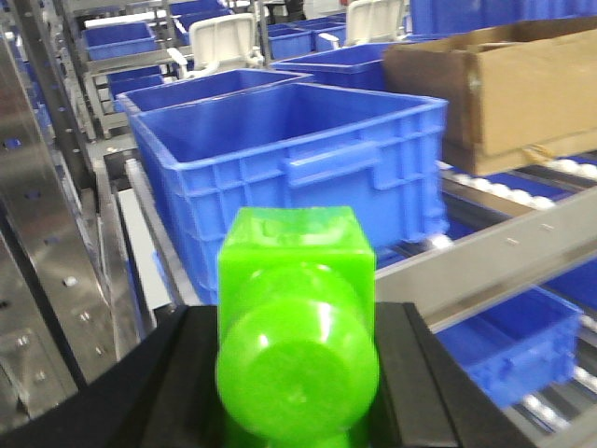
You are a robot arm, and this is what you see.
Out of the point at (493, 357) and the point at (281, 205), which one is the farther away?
The point at (493, 357)

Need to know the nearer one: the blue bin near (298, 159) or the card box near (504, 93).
The blue bin

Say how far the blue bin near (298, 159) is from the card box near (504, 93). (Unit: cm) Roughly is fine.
~39 cm

